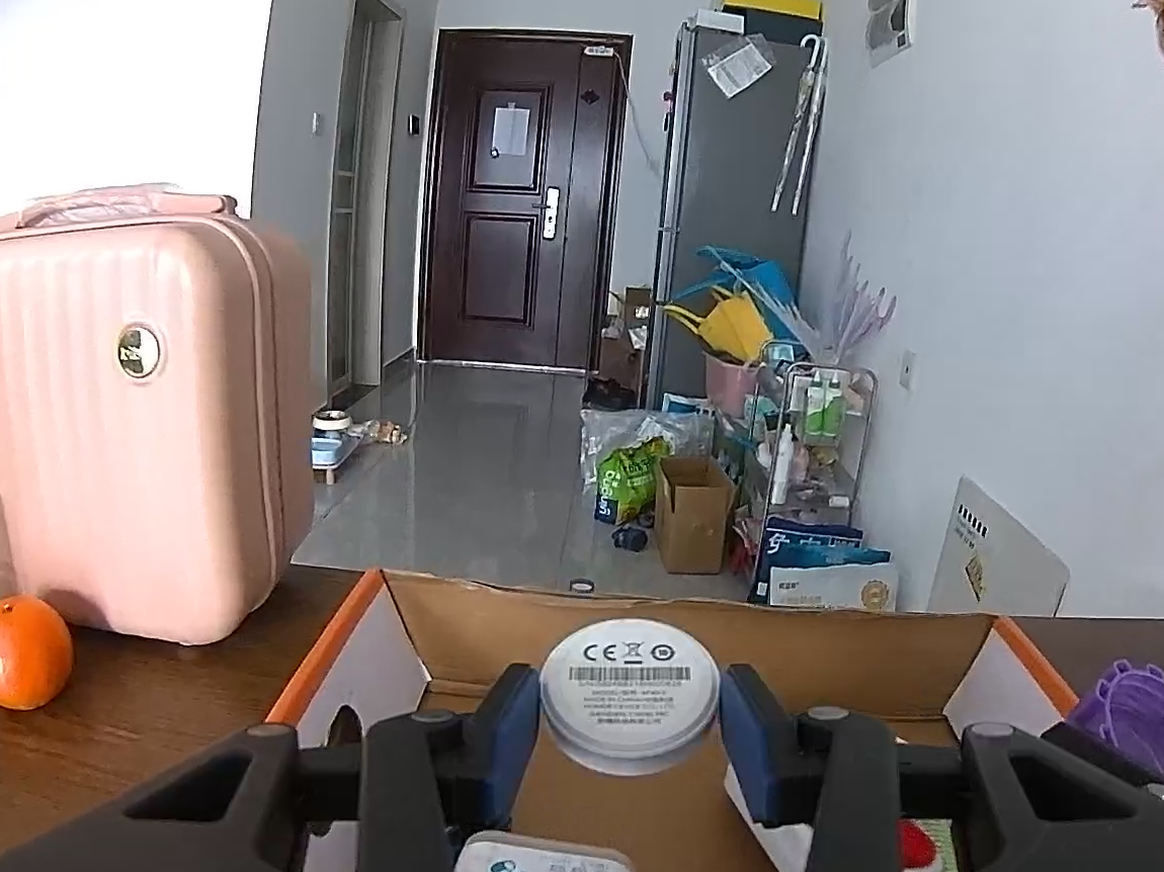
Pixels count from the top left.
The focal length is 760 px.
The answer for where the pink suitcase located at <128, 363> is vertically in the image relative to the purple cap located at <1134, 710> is up.
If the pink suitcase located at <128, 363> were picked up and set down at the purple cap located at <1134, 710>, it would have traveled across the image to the right.
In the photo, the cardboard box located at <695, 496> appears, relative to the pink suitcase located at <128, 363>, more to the right.
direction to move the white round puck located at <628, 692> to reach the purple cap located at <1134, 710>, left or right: right
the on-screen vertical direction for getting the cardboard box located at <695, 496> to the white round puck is down
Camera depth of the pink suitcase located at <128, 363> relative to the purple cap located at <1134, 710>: farther.
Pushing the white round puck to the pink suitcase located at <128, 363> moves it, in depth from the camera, farther
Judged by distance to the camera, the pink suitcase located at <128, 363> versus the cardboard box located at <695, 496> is closer.
